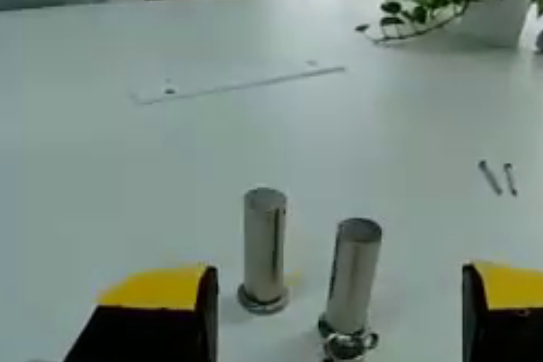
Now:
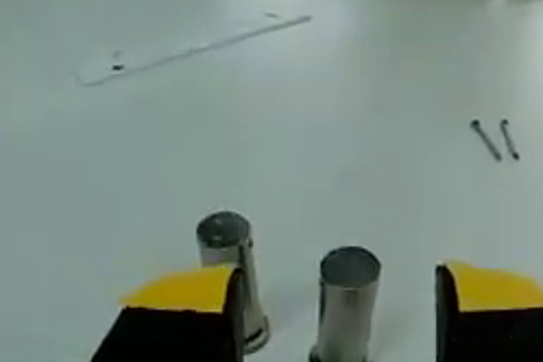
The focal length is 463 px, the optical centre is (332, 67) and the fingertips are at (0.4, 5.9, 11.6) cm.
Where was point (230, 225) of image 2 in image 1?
[265, 198]
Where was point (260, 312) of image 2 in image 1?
[281, 282]
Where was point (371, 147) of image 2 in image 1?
[390, 176]
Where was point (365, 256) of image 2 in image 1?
[369, 224]
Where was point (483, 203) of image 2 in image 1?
[481, 229]
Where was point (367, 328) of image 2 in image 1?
[367, 298]
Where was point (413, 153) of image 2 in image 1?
[425, 184]
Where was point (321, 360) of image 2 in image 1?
[329, 325]
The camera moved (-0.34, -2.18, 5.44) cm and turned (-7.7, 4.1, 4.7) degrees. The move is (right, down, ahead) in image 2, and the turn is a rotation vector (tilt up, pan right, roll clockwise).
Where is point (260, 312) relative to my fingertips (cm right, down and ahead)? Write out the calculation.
In image 1: (281, 282)
Lens distortion: too large to triangulate
Estimated depth ~ 17.0 cm
Right of the camera ~ -3.0 cm
Down from the camera ~ 10.1 cm
From the fingertips = (right, down, depth) - fingertips = (-3.0, 10.1, 17.0) - (0.4, 5.9, 11.6) = (-3.4, 4.2, 5.4) cm
Would the fingertips close on that exact spot? no
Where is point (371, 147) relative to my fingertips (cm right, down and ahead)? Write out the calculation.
In image 1: (390, 176)
Lens distortion: small
Without the rotation = (390, 176) rotated by (7.7, -4.1, -4.7) degrees = (362, 108)
Parallax in y = 108 - 147 = -39 px
Pixels from centre = 108 - 67 = 41 px
Depth = (focal length * move down - pixels from centre * move ahead) / parallax = (463 * (-2.18) - 41 * 5.44) / (-39) = (-1009.34 - 223.04) / (-39) = -1232.38 / (-39) = 31.6 cm
Right of the camera = (x - centre x) * depth / focal length = (371 - 332) * 31.6 / 463 = 2.7 cm
Down from the camera = (y - centre y) * depth / focal length = (147 - 67) * 31.6 / 463 = 5.5 cm
From the fingertips = (right, down, depth) - fingertips = (2.7, 5.5, 31.6) - (0.4, 5.9, 11.6) = (2.3, -0.4, 20.0) cm
Would the fingertips close on that exact spot? no
